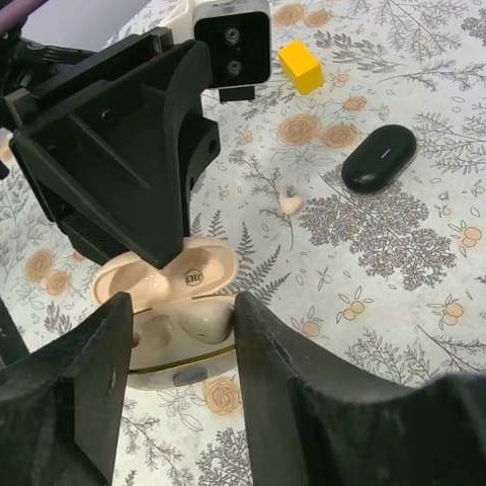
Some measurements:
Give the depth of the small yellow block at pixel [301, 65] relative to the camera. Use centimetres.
42.4 cm
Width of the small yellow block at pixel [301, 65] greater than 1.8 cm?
yep
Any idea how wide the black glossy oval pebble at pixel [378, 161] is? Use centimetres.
4.0 cm
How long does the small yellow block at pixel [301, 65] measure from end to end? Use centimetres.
5.3 cm
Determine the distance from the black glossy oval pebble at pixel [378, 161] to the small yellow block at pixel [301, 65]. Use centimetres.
14.3 cm
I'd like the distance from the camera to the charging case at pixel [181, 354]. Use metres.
0.149 m
